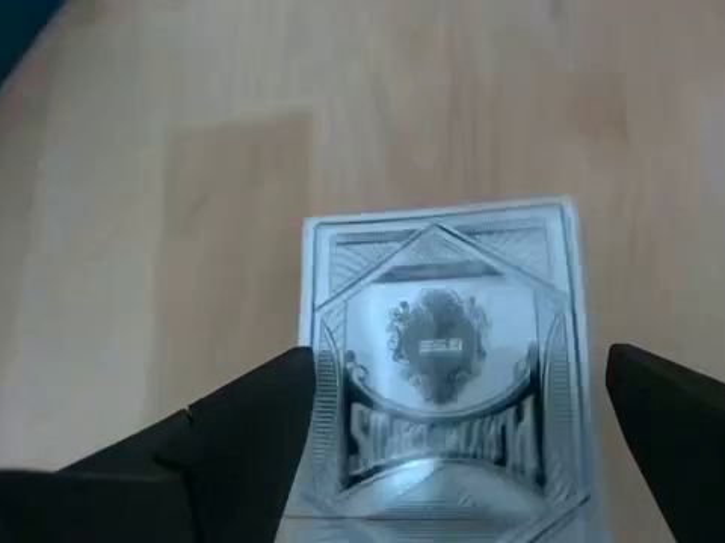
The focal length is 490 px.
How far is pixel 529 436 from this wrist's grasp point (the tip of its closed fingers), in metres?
0.022

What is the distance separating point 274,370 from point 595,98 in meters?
0.111

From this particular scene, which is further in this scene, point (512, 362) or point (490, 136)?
point (490, 136)

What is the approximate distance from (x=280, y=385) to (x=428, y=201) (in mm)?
68

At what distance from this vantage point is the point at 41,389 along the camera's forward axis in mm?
145

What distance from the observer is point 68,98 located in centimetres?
17.2

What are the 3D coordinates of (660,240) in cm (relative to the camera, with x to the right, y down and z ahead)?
(7.6, -0.8, 11.7)

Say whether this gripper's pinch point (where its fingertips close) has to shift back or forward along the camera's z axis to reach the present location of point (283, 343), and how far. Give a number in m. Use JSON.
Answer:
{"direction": "forward", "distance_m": 0.025}

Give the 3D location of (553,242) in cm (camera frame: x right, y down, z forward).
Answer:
(4.5, -0.7, 11.1)

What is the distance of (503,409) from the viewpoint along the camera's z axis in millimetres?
103

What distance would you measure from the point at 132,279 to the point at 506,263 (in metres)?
0.106

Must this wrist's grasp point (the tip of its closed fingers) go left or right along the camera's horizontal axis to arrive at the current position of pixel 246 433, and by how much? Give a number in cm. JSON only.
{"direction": "left", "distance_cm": 3.9}

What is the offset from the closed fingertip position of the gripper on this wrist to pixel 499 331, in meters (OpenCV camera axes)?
(0.009, -0.007, 0.000)

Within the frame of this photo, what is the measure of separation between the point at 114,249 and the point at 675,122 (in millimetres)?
163

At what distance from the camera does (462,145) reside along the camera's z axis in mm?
136

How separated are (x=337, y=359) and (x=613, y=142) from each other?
0.093 meters

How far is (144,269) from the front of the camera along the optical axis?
5.82 inches

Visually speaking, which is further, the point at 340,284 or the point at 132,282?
the point at 132,282

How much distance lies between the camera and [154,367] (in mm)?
139

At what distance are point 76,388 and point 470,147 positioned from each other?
0.128 metres

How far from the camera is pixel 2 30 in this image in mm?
180

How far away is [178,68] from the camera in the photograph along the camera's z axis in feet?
0.541

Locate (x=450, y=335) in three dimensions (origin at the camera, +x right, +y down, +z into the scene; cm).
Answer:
(2.0, 1.5, 11.0)

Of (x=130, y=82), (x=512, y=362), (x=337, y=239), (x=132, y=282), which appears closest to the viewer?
(x=512, y=362)

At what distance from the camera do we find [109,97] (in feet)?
0.551

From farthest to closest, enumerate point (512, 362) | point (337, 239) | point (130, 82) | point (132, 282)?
point (130, 82) > point (132, 282) > point (337, 239) > point (512, 362)

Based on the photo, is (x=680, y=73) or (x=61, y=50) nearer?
(x=680, y=73)
